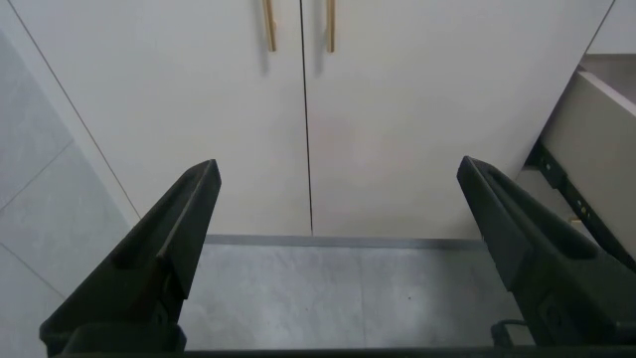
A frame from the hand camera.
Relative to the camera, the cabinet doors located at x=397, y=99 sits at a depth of 51.1 centimetres.
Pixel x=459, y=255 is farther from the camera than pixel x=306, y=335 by 12.9 centimetres.
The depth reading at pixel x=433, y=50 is 45.7 centimetres.
